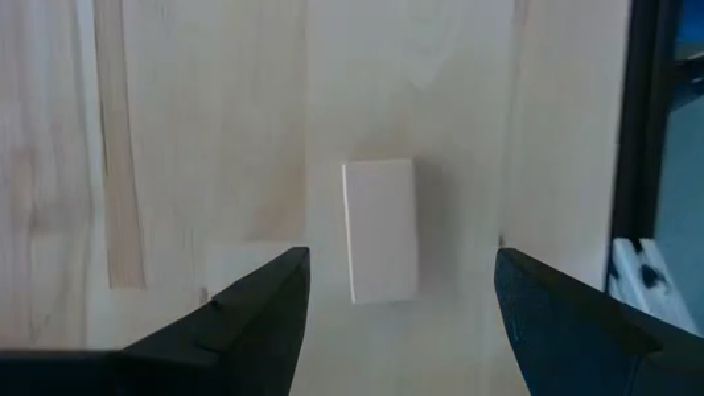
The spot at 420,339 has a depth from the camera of 8.1 inches.
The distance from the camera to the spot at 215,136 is 7.5 inches.
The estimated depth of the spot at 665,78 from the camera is 7.3 inches.
